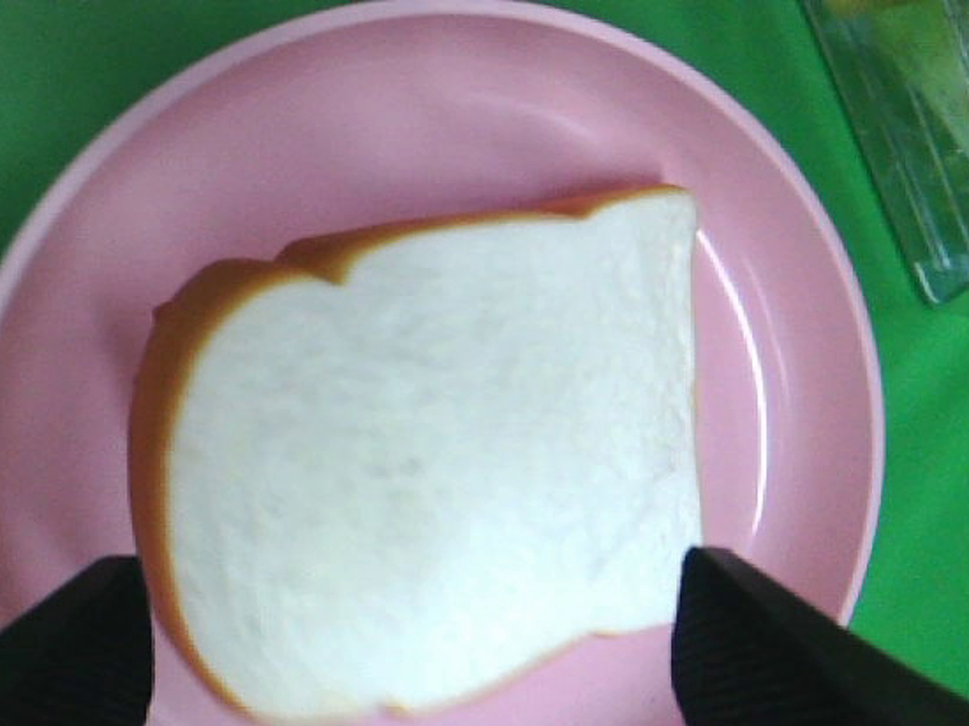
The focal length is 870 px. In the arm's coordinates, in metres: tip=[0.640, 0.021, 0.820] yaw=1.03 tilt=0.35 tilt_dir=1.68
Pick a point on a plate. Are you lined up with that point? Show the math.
Plate: pixel (365, 113)
Where the gripper would land: (320, 491)
Gap right in the picture ≈ 0.011 m
Gap up in the picture ≈ 0.078 m
Picture right, in the arm's axes = (cos(yaw), sin(yaw)) = (cos(1.03), sin(1.03)) = (0.515, 0.857)
Picture up, in the arm's axes = (-sin(yaw), cos(yaw)) = (-0.857, 0.515)
Move = gap right × picture right + gap up × picture up = 0.011 × (0.515, 0.857) + 0.078 × (-0.857, 0.515) = (-0.061, 0.050) m
Target = tip + move = (0.640, 0.021) + (-0.061, 0.050) = (0.579, 0.071) m
Length of the move = √((-0.061)² + 0.050²) = 0.079 m
Lined up (within 0.02 m)? 0.079 ≥ 0.02, so no
